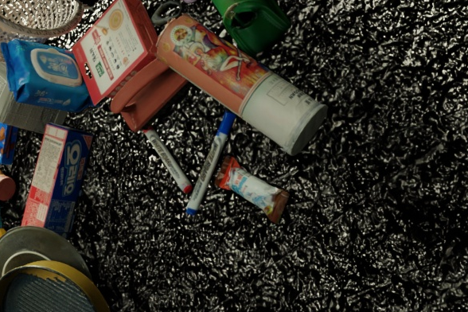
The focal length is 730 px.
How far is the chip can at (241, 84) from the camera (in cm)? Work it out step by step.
Edges: (160, 33), (313, 134)
True span across the view ≈ 22.2 cm
Apparent span = √((313 - 160)² + (134 - 33)²) = 183 px
Distance from the camera = focal length × true span / apparent span = 730 × 22.2 / 183 = 88.6 cm
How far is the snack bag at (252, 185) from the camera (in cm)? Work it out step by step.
Edges: (220, 166), (285, 208)
True span across the view ≈ 9.7 cm
Apparent span = √((285 - 220)² + (208 - 166)²) = 77 px
Distance from the camera = focal length × true span / apparent span = 730 × 9.7 / 77 = 92.0 cm
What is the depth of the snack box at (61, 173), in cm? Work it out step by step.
Edges: (70, 128), (45, 227)
True span across the view ≈ 15.7 cm
Apparent span = √((70 - 45)² + (227 - 128)²) = 102 px
Distance from the camera = focal length × true span / apparent span = 730 × 15.7 / 102 = 112.4 cm
